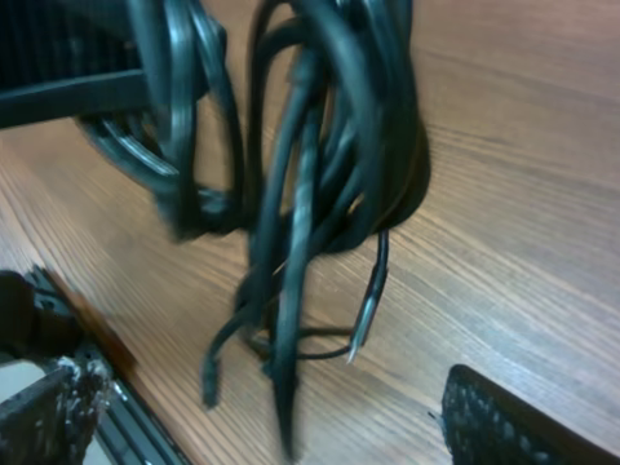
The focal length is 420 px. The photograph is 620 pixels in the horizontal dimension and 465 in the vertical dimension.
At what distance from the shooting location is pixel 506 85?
0.526 m

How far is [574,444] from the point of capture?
0.210ft

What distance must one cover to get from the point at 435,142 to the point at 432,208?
0.091 m

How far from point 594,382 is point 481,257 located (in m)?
0.140

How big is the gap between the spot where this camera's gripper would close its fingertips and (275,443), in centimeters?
36.2

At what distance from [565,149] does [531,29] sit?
0.191m

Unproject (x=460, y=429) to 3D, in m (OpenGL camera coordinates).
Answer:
(0.031, -0.041, -0.090)

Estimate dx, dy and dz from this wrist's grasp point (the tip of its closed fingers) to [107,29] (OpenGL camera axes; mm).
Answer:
(-43, 85, -5)

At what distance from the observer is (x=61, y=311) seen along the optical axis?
0.513m

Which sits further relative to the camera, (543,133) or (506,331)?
(543,133)

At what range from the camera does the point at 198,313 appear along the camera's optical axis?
0.499 meters

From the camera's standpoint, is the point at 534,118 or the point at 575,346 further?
the point at 534,118

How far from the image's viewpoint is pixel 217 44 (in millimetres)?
95

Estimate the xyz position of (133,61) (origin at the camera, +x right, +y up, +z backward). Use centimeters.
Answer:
(-4.6, 4.5, -10.5)

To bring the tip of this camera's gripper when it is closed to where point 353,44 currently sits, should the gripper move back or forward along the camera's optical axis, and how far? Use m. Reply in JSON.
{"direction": "back", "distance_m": 0.023}

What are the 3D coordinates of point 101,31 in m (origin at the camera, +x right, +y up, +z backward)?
(-0.053, 0.051, -0.101)

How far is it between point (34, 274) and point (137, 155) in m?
0.590

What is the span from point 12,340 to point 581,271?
0.560 meters

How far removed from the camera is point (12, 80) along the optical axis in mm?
105

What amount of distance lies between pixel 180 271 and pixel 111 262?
11.8 centimetres

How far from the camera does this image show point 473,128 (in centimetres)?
51.2

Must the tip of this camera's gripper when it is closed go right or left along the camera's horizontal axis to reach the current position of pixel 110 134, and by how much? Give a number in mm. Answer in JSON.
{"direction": "left", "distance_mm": 51}

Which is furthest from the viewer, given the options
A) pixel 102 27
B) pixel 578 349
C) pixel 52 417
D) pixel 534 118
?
pixel 534 118

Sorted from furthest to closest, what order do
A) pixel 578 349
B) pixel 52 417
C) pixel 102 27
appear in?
pixel 578 349, pixel 102 27, pixel 52 417

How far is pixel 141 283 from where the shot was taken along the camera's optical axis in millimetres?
542

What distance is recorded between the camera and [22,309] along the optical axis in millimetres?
412
